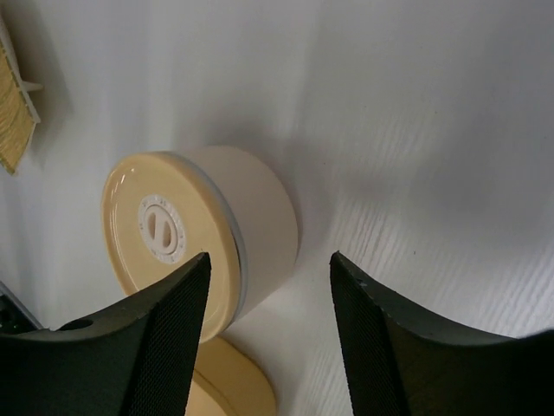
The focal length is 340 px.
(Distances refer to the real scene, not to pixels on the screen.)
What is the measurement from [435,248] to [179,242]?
135mm

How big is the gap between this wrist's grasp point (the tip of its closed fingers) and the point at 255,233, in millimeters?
31

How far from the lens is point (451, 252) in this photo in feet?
0.556

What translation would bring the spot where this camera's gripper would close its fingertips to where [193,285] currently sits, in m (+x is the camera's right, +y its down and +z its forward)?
(-0.025, 0.005, -0.033)

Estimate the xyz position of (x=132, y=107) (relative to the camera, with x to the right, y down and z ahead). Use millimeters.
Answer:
(-124, -88, 289)

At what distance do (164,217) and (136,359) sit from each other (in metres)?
0.127

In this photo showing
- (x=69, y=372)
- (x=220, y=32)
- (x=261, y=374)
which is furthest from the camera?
(x=261, y=374)

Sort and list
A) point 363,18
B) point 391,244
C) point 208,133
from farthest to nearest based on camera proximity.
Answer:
point 208,133 → point 391,244 → point 363,18

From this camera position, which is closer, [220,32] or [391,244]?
[391,244]

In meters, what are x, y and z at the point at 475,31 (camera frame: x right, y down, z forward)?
(0.084, -0.075, 0.141)

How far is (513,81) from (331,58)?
0.085 metres

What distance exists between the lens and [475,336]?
64 mm

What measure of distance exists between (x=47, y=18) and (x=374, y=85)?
34.3cm

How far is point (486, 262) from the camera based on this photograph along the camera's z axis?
0.161m

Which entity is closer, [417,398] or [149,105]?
[417,398]

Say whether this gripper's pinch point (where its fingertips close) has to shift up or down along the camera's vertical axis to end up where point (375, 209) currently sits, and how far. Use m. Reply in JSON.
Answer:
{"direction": "up", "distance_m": 0.021}

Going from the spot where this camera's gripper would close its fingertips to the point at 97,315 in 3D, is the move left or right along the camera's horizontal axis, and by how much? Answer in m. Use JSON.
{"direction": "left", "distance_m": 0.040}

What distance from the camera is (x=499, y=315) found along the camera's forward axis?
16.4 cm

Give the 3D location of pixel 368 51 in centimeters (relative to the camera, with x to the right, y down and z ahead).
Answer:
(4.6, -7.9, 16.8)

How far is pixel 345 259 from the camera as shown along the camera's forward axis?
13.2 centimetres

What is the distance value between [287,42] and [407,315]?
16.6 cm

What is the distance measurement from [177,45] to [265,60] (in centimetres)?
7.9

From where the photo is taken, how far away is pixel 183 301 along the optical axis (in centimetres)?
10.3

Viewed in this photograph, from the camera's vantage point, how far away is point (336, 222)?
0.203 metres

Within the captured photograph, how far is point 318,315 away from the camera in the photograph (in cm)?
22.9

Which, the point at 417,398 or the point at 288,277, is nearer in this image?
the point at 417,398

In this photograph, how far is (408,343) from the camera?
0.063 m
